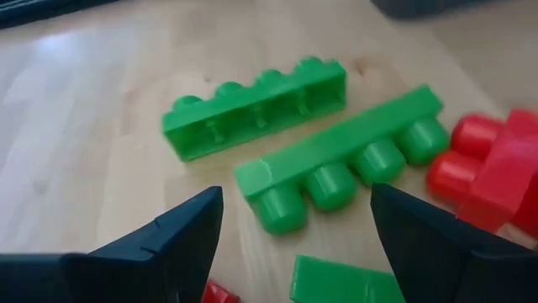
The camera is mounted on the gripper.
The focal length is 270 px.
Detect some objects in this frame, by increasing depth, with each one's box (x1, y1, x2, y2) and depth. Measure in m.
- green toy block: [290, 255, 405, 303], 0.115 m
- red toy block: [427, 109, 538, 237], 0.130 m
- green toy block: [235, 85, 449, 234], 0.153 m
- green toy block: [161, 57, 346, 161], 0.180 m

